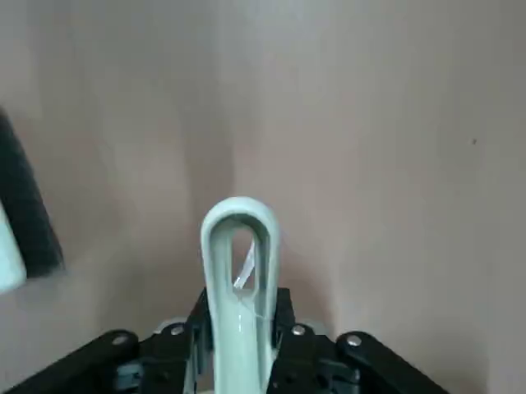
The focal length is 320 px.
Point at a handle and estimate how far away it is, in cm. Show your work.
Position in the image: (242, 316)
Endpoints: (208, 295), (275, 295)
Size in pixels = 275 - 208 = 67 px
Real size ~ 2.8 cm
Distance = focal length * real size / size in pixels = 320 * 2.8 / 67 = 13.4 cm
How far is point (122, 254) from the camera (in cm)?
28.7
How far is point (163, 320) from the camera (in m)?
0.30
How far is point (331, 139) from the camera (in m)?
0.28
